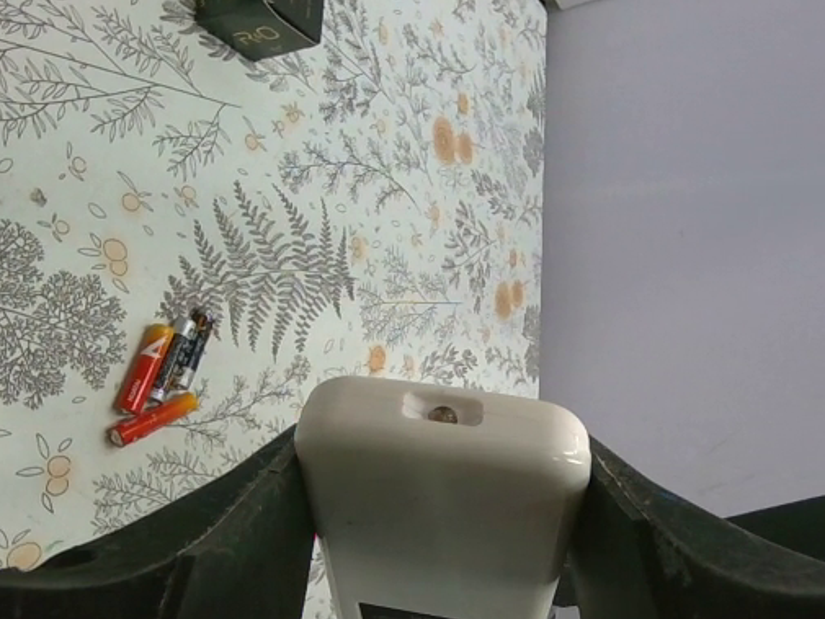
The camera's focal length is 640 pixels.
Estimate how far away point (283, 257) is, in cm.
37.7
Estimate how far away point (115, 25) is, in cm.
28.0
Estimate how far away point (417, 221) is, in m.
0.51
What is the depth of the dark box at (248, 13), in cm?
31.7
